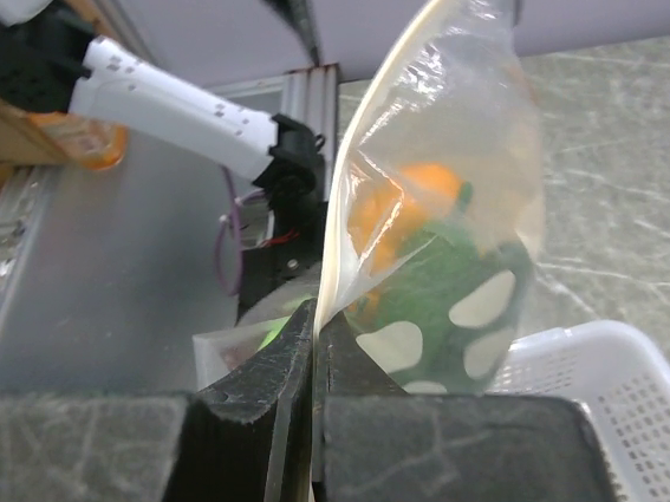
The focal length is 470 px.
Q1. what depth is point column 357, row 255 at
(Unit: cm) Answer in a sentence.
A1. Point column 357, row 255 has a depth from the camera of 12.8 cm.

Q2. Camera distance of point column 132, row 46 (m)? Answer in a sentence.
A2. In this image, the depth of point column 132, row 46 is roughly 0.714 m.

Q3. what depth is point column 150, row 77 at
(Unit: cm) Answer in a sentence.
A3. Point column 150, row 77 is at a depth of 43.8 cm.

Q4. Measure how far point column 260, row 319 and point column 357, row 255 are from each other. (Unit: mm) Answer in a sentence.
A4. Point column 357, row 255 lies at a distance from point column 260, row 319 of about 465 mm.

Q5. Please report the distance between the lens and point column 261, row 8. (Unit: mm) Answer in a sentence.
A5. The camera sees point column 261, row 8 at a depth of 701 mm.

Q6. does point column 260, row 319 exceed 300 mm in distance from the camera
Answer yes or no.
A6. Yes.

